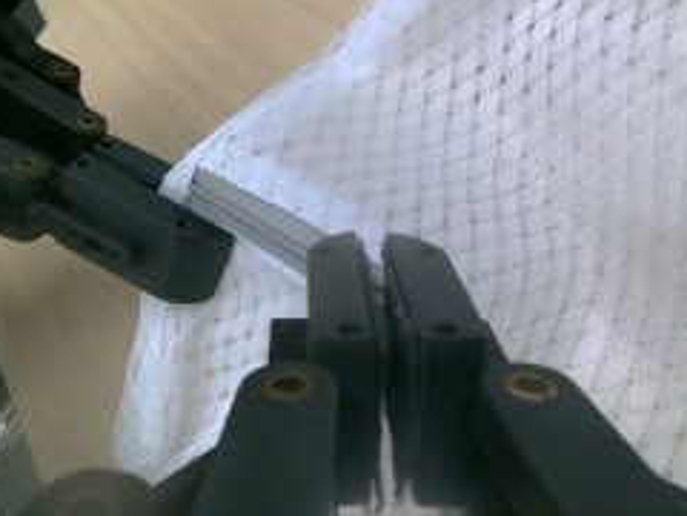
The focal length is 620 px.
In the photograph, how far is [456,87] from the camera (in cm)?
15.4

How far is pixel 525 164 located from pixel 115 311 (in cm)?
15.3

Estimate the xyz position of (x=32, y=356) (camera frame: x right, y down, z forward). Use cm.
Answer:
(-12.6, 4.0, 24.7)

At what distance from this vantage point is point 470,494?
3.07 inches

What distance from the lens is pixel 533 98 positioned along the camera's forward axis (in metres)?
0.147

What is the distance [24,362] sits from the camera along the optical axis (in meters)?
0.249

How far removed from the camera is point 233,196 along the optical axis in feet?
0.393

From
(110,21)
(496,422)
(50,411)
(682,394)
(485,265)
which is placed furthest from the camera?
(110,21)

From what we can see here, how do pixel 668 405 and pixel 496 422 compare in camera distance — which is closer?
pixel 496 422

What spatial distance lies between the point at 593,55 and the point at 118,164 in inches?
4.16

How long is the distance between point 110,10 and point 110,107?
0.203ft

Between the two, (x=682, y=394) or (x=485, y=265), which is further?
(x=485, y=265)

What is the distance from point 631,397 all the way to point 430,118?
78 mm

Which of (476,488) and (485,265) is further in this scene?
(485,265)

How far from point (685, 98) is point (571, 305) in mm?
47

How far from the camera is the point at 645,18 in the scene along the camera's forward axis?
0.134m

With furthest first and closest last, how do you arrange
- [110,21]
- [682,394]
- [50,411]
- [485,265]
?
[110,21], [50,411], [485,265], [682,394]

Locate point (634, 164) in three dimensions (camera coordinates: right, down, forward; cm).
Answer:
(6.0, -1.9, 13.0)

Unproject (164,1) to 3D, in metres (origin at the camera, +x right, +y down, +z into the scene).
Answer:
(-0.078, -0.112, 0.266)

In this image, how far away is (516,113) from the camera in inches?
5.84

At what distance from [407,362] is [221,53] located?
0.184 meters

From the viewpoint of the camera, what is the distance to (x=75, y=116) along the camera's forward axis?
12.9cm

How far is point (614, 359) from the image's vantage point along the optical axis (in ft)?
0.405
